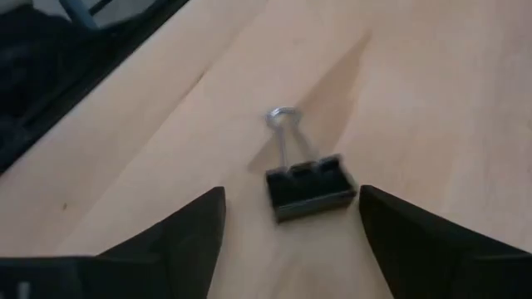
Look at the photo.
Prompt: In the wrist camera image, what side-to-side and up-down translation aligns the tool tip with the binder clip located at 309,189 (millimetres)? Return JSON. Count right and up as positive.
Response: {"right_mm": 4, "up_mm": 6}

Prompt: depth from camera for the binder clip located at 309,189
Give it in millimetres. Return JSON.
Response: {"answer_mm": 103}

